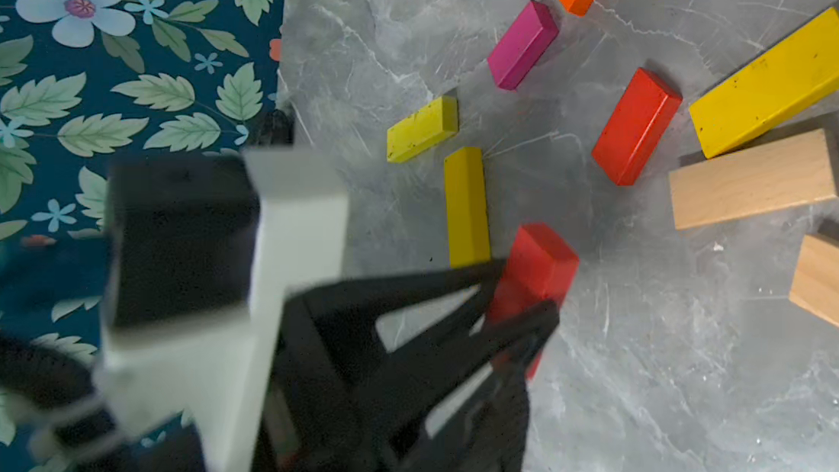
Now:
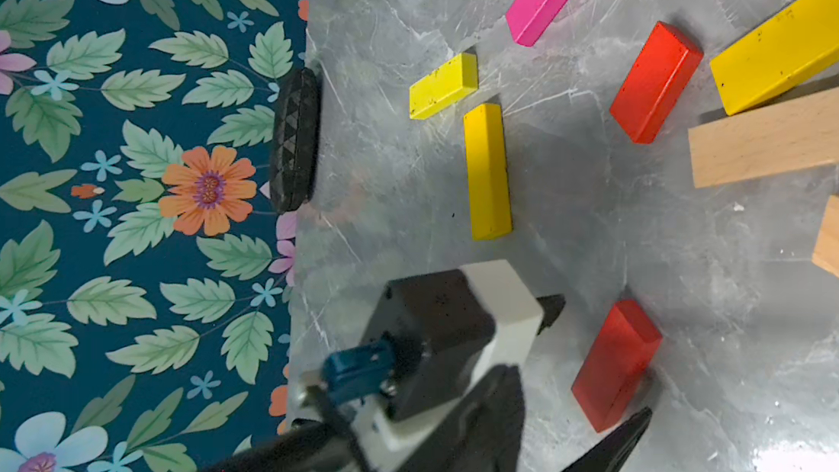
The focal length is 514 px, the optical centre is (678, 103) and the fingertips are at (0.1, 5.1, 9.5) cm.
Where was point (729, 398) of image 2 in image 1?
[712, 438]
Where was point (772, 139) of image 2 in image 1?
[749, 181]
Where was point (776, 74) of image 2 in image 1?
[752, 119]
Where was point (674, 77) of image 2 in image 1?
[655, 121]
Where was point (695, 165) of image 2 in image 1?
[675, 206]
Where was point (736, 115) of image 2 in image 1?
[714, 158]
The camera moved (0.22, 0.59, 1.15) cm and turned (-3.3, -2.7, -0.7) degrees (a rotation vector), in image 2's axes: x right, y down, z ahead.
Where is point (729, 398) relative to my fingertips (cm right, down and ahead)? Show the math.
In image 1: (712, 438)
Lens distortion: small
With the camera's turn undone = (712, 438) rotated by (3.3, 2.7, 0.7) degrees = (731, 399)
Disparity in x = 731 - 729 = 2 px, too small to triangulate
Estimated depth: about 24.9 cm
Right of the camera: about 2.5 cm
Down from the camera: about 13.4 cm
Offset = (right, down, depth) - fingertips = (2.5, 13.4, 24.9) - (0.1, 5.1, 9.5) = (2.4, 8.3, 15.4) cm
Between the fingers? no
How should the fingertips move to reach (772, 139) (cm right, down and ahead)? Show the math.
In image 1: (749, 181)
Lens distortion: small, but non-square pixels can throw off triangulation
Estimated depth: about 23.5 cm
Right of the camera = (x - centre x) * depth / focal length = (772 - 678) * 23.5 / 514 = 4.3 cm
Down from the camera = (y - centre y) * depth / focal length = (139 - 103) * 23.5 / 514 = 1.6 cm
Offset = (right, down, depth) - fingertips = (4.3, 1.6, 23.5) - (0.1, 5.1, 9.5) = (4.2, -3.5, 14.0) cm
Between the fingers? no
